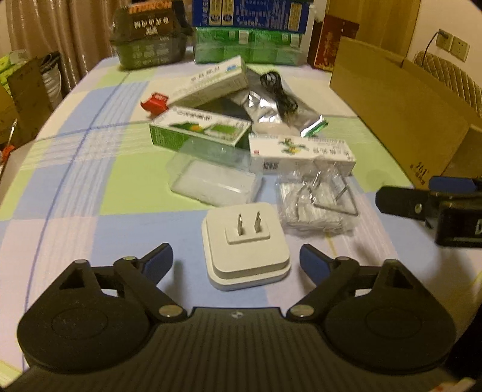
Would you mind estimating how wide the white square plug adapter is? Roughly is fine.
Around 6 cm across.
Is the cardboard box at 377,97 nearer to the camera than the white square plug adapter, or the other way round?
It looks like the white square plug adapter is nearer.
